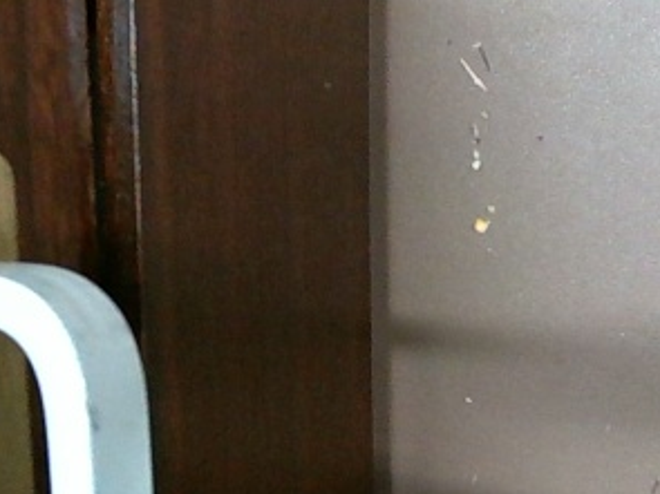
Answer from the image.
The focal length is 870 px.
If I'm looking through this camera, how far away is the point at (591, 39) (inches)?
9.1 in
For my depth test, please say which of the point at (623, 255) and the white handle seen at (95, 472) is the farther object.
the point at (623, 255)
Compare the point at (86, 191) with the point at (392, 273): which one is closer to the camera?
the point at (86, 191)
So how far away from us is the point at (421, 209) in this picture (inches)?
10.3 in
Measure the straight-line distance from the point at (86, 191) to the white handle seen at (95, 472). [inches]
2.3 in
If you stretched a string from the point at (444, 110) straight to the point at (392, 273), how long would it be (inches)?
2.1 in
Could you estimate how far the point at (589, 197) is from the camera (inches)?
9.3 in
